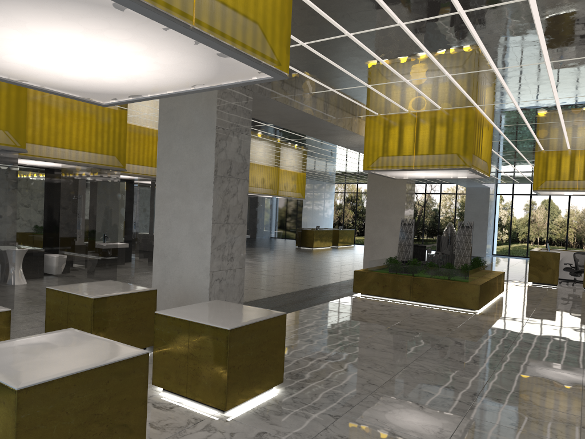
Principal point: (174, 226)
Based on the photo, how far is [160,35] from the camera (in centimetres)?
432

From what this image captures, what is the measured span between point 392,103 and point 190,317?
34.5 ft

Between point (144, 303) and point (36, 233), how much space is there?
9114mm

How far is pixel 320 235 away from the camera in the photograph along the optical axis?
39478mm

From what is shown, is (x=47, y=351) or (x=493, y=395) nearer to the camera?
(x=47, y=351)

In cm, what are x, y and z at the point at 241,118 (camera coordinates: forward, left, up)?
(1074, -150, 240)

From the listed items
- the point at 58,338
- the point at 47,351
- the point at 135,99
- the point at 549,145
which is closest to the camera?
the point at 47,351

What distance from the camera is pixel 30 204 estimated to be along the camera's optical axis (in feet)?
54.1

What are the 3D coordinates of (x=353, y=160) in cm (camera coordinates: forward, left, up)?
(2829, -1045, 383)

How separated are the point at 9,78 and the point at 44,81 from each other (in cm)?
41

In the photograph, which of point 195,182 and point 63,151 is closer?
point 195,182

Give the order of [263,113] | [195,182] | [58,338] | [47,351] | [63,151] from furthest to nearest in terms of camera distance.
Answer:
[63,151] > [263,113] > [195,182] > [58,338] > [47,351]

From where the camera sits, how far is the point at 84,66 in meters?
5.35

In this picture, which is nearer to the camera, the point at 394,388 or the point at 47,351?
the point at 47,351

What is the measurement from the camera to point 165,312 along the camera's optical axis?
6.90 meters

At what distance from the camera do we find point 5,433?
395 centimetres

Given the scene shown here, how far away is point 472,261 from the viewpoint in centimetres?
1828

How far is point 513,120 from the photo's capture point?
50.5 ft

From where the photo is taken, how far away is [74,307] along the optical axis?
8129 millimetres

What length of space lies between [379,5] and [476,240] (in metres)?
37.1

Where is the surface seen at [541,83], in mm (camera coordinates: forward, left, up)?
(11295, -8520, 3315)

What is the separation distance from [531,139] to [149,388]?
62.4ft

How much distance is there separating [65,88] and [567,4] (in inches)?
293
